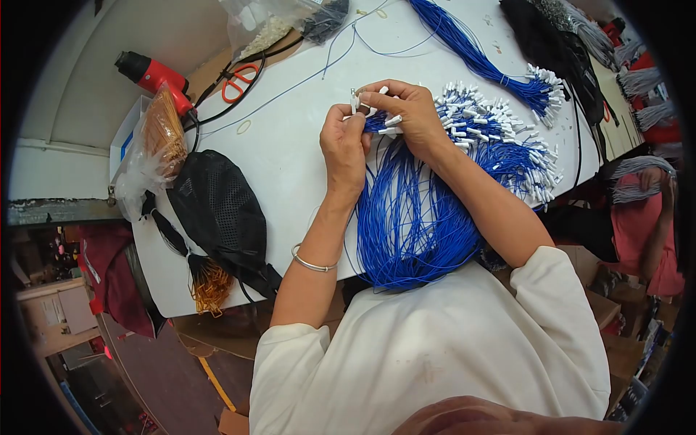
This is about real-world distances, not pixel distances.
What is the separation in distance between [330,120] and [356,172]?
0.247 feet

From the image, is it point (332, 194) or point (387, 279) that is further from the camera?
point (387, 279)

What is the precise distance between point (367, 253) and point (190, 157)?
1.258 feet

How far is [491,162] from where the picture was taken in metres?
0.28

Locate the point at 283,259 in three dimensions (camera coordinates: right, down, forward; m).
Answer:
(-0.109, 0.061, 0.346)

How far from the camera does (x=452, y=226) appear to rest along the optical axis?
290mm

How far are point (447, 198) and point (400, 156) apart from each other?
90 millimetres

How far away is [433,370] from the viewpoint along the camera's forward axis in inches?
6.23

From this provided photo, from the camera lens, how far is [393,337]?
0.710ft

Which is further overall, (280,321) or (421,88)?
(280,321)

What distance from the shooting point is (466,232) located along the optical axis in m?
0.29

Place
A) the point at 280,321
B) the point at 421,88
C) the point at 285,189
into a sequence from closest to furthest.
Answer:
the point at 421,88 < the point at 280,321 < the point at 285,189

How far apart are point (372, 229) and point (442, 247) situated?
0.345 feet

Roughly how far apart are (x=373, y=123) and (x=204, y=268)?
1.184 feet

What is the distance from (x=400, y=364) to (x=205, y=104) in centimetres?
57.1

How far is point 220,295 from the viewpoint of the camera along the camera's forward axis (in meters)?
0.33

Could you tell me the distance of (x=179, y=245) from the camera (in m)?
0.35

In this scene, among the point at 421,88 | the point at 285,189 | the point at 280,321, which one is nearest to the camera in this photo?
the point at 421,88

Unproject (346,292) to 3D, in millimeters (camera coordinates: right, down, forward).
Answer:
(-10, 185, 562)

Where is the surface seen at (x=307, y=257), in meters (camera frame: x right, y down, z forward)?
(-0.056, 0.047, 0.283)

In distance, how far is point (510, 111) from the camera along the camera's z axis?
26.2 cm

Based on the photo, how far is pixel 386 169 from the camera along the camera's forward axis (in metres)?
0.31

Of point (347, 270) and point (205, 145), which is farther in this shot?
point (205, 145)
